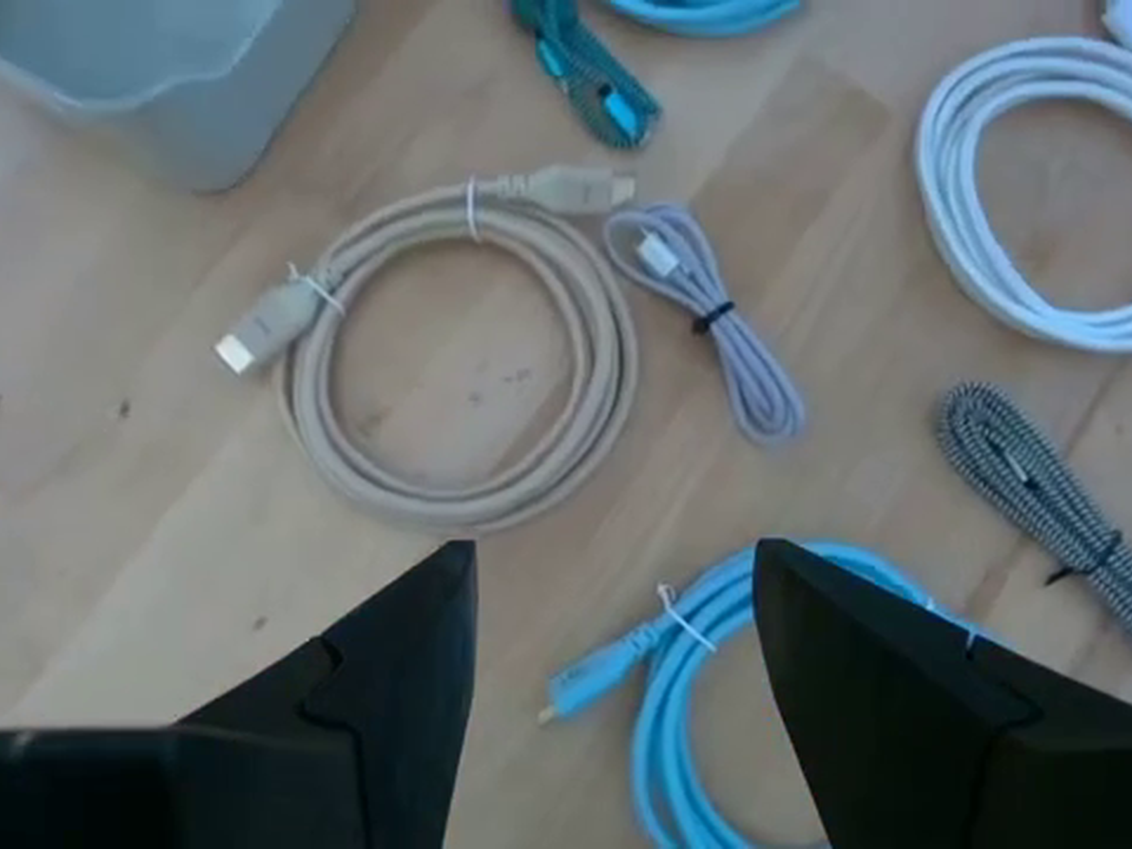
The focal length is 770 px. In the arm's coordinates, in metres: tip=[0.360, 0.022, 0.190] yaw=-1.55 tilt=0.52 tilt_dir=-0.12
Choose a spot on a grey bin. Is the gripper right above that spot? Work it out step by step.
Grey bin: pixel (161, 102)
Spot straight below the gripper: (529, 560)
Gap right in the picture ≈ -0.126 m
Gap up in the picture ≈ 0.147 m
Picture right, in the arm's axes = (cos(yaw), sin(yaw)) = (cos(-1.55), sin(-1.55)) = (0.021, -1.000)
Picture up, in the arm's axes = (-sin(yaw), cos(yaw)) = (1.000, 0.021)
Move = gap right * picture right + gap up * picture up = -0.126 * (0.021, -1.000) + 0.147 * (1.000, 0.021) = (0.144, 0.129) m
Goal = tip + move = (0.360, 0.022) + (0.144, 0.129) = (0.504, 0.151) m
Length of the move = sqrt(0.144^2 + 0.129^2) = 0.193 m
Lined up (within 0.02 m)? 0.193 >= 0.02, so no
